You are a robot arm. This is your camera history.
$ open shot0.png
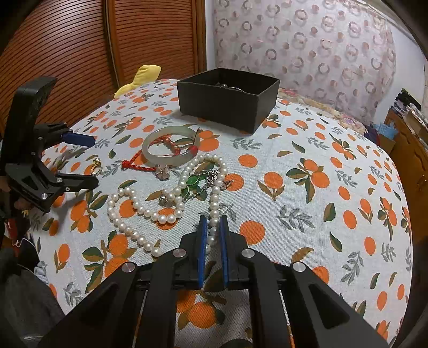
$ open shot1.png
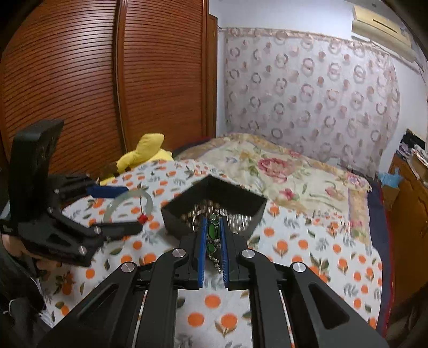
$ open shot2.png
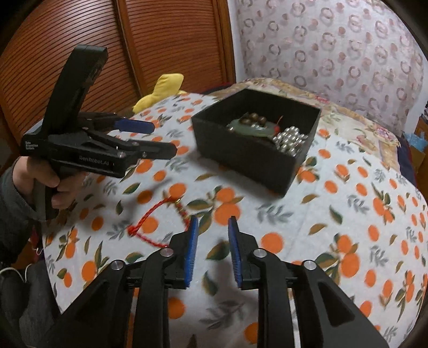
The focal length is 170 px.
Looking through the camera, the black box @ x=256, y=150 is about 14.6 cm away.
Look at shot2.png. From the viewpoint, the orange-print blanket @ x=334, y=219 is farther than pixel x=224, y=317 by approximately 3.8 cm.
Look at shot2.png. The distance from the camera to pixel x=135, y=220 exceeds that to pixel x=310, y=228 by 3.2 cm.
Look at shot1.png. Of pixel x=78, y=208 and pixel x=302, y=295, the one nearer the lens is pixel x=302, y=295.
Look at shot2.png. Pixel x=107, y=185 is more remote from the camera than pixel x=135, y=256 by 7.1 cm.
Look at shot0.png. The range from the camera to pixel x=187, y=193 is 15.0 cm.
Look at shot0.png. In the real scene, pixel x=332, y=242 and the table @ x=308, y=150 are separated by 12.7 cm, point to point.
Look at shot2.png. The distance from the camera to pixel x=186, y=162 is 21.8 cm.
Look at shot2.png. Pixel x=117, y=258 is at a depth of 13.8 cm.
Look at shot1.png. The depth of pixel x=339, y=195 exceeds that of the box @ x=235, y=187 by 47.9 cm.
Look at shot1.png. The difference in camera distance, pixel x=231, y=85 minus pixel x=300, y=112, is 34.0 cm.
